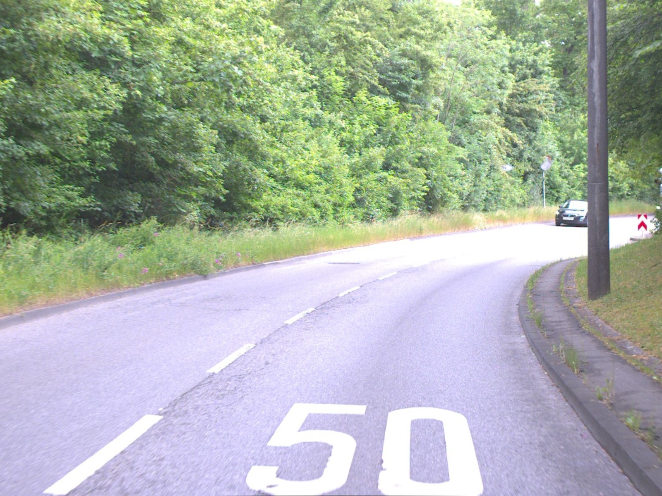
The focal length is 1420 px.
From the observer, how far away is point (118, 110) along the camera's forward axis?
82.9ft

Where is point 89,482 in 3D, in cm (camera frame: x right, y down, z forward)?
(-143, 138, 840)

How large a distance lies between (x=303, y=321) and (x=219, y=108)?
15.9 metres

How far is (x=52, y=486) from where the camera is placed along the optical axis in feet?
26.8

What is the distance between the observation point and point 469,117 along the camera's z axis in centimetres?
7013

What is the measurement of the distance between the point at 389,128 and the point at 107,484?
48432 millimetres

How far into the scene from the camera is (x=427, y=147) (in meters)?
57.2

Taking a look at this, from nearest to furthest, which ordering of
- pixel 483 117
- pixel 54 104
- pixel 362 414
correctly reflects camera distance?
pixel 362 414, pixel 54 104, pixel 483 117

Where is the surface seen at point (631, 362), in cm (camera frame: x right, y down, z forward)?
(305, 116, 1438)

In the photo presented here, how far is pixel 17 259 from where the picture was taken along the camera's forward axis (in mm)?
21632

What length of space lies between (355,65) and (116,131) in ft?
92.8

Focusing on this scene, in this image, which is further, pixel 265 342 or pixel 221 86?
pixel 221 86

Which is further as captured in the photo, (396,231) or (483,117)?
(483,117)

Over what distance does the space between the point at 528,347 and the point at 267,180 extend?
22.3 metres

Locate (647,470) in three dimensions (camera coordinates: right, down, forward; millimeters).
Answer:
(1870, 1305, 8371)

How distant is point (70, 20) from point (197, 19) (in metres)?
8.70

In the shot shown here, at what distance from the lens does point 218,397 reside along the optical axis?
12.5 metres

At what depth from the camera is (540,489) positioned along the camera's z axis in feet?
27.7

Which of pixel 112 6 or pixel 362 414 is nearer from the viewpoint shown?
pixel 362 414

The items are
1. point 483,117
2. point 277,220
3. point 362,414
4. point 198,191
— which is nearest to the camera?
point 362,414

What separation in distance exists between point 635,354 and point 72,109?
38.6 feet

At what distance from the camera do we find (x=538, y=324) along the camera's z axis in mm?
20140

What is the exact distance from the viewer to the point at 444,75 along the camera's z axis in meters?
60.0
